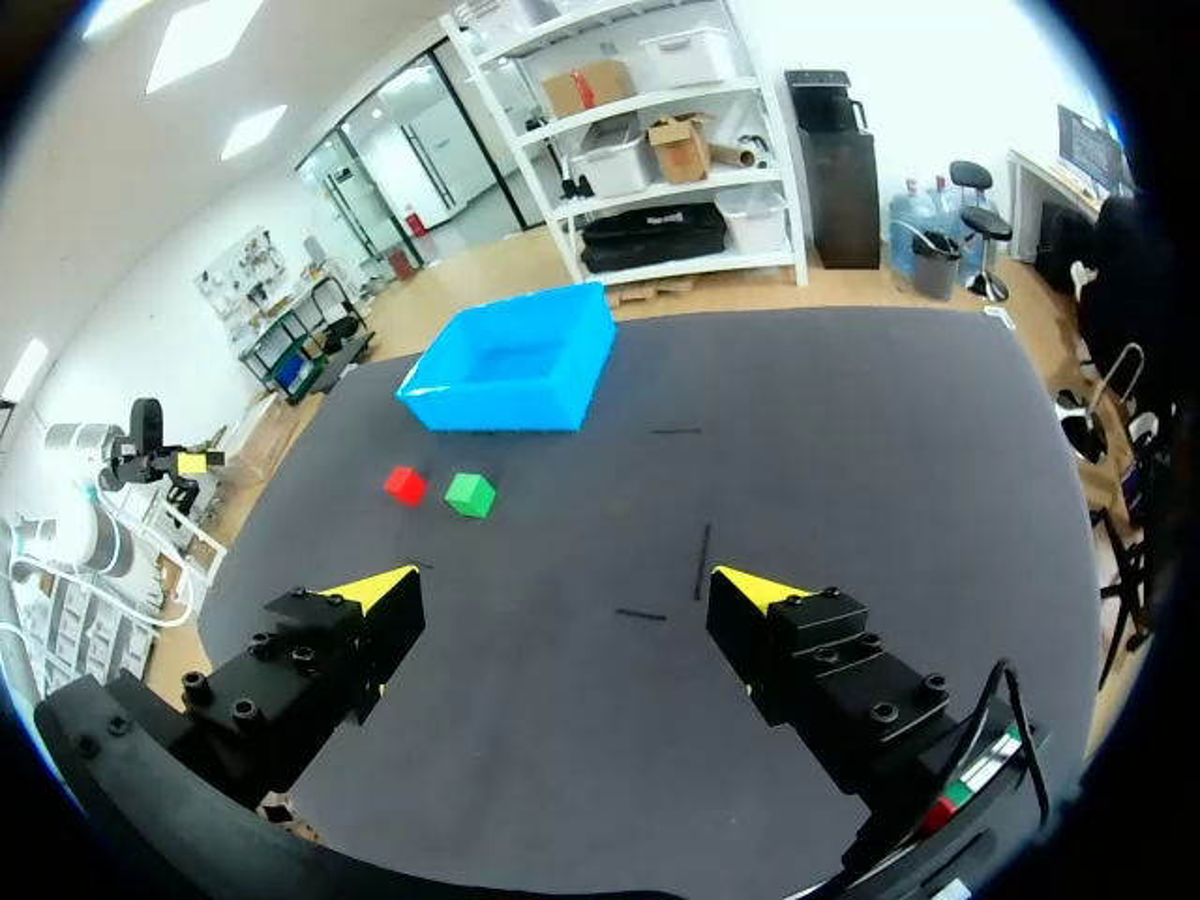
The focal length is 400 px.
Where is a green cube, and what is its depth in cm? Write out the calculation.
Location: (469, 495)
Edges: (450, 485), (492, 506)
Apparent span = √((492 − 450)² + (506 − 485)²) = 47 px
Actual span ≈ 4.5 cm
Depth = focal length × actual span ÷ apparent span = 400 × 4.5 ÷ 47 = 38.3 cm
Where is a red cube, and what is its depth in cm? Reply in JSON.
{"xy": [405, 486], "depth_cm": 40.1}
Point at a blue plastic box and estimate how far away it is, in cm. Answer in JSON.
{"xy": [514, 364], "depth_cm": 51.2}
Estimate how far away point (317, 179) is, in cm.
332.2
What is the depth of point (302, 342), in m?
3.268
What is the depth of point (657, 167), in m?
1.459
